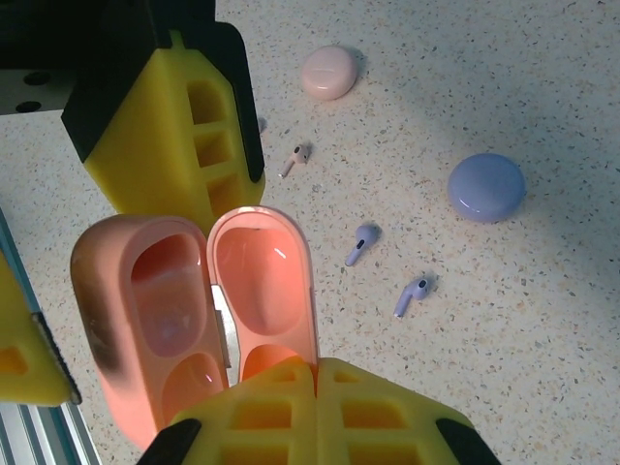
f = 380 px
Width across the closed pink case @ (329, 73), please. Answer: Around 48 millimetres across.
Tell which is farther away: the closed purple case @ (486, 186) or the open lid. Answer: Looks like the closed purple case.
